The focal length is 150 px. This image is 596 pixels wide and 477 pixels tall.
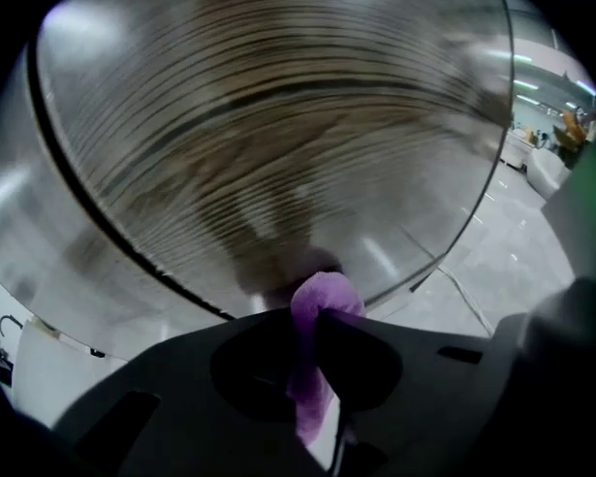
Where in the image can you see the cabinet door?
(274, 136)

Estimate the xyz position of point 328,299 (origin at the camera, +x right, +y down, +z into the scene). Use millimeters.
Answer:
(21, 42, 95)

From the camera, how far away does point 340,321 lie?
0.076 meters

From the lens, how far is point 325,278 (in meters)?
0.099

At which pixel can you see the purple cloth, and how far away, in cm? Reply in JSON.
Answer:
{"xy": [327, 293], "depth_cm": 9.6}

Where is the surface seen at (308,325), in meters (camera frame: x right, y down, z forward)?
(0.007, 0.059, 0.090)

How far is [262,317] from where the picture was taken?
0.268ft

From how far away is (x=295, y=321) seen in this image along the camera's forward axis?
92 millimetres

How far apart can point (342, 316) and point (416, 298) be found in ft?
1.535

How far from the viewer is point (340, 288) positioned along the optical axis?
0.325ft

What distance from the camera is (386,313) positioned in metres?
0.369

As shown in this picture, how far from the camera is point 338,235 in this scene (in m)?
0.098

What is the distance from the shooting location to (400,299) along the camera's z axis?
0.381m
